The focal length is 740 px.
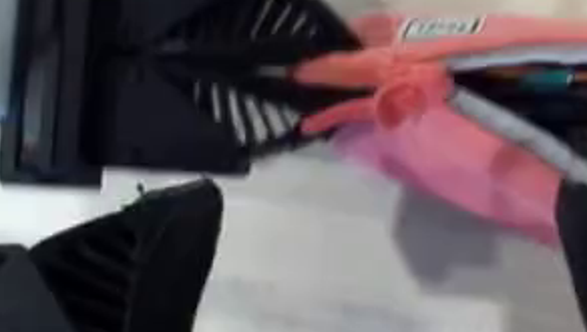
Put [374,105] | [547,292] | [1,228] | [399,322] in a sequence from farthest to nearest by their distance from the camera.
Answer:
[1,228] > [399,322] > [547,292] > [374,105]

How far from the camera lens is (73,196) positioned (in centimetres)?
46.3

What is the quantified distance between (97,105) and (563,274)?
0.22 meters

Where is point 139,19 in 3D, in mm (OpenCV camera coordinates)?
(-55, -53, 273)

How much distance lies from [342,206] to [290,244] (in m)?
0.04

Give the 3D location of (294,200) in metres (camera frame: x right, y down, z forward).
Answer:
(0.001, 0.018, 0.399)

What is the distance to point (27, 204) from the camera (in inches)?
18.83

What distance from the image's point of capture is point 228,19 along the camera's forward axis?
28.1 cm

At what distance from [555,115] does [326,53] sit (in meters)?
0.09

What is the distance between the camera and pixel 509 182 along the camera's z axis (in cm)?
26.5

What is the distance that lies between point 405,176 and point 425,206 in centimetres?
4.7

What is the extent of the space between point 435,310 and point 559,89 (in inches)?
5.58

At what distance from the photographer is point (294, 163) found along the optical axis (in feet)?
1.30

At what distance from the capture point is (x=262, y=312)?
0.41 meters

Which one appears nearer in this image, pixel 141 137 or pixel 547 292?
pixel 141 137

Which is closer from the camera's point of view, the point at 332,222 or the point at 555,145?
the point at 555,145

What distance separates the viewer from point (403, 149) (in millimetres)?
298

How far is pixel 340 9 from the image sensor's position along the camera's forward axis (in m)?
0.38

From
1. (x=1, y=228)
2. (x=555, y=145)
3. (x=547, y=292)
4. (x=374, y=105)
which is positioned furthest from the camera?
(x=1, y=228)

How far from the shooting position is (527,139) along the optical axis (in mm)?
261

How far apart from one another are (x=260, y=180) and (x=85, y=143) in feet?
0.51

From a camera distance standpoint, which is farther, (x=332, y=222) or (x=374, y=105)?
(x=332, y=222)

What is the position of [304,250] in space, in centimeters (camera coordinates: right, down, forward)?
(0.7, 4.5, 39.7)
